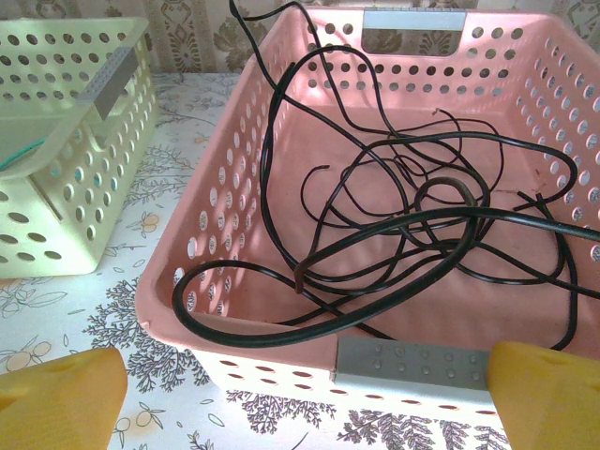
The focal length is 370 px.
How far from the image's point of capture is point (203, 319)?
109 millimetres

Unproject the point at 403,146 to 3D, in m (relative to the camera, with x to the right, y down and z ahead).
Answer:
(0.082, -0.064, 0.298)

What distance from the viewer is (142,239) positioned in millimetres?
240

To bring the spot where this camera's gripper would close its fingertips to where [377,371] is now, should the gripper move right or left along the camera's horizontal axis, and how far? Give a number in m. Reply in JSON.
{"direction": "right", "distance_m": 0.019}

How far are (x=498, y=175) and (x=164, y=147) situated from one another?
0.268m

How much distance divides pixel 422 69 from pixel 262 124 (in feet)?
0.544

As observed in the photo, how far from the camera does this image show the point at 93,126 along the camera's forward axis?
0.211 metres

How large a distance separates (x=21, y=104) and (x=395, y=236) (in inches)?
14.01

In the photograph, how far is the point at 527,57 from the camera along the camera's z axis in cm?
29.0

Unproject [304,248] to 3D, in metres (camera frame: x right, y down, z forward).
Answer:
(0.001, 0.015, 0.229)

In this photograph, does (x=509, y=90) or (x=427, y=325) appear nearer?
(x=427, y=325)

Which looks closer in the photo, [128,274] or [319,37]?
[128,274]

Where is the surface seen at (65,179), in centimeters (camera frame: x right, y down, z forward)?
(-12.2, -2.3, 18.7)

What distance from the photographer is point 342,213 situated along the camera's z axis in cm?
24.8

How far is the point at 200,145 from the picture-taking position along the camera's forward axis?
12.31 inches

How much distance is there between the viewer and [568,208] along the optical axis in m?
0.221

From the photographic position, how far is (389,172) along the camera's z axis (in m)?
0.255

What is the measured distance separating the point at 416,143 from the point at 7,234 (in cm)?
27.9

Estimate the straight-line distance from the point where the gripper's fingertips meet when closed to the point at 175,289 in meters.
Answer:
0.050

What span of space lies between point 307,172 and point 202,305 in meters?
0.151

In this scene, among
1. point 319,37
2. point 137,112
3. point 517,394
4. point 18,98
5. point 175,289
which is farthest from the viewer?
point 18,98

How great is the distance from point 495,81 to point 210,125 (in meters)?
0.252

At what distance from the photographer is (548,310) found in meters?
0.196

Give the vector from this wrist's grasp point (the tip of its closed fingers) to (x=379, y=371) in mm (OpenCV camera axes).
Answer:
(19, 3, 4)

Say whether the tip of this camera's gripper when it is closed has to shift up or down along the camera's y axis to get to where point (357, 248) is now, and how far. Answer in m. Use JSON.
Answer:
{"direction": "up", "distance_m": 0.021}

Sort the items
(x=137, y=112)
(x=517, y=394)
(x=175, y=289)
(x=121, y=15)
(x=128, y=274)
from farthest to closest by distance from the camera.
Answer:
1. (x=121, y=15)
2. (x=137, y=112)
3. (x=128, y=274)
4. (x=175, y=289)
5. (x=517, y=394)

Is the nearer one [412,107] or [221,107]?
[412,107]
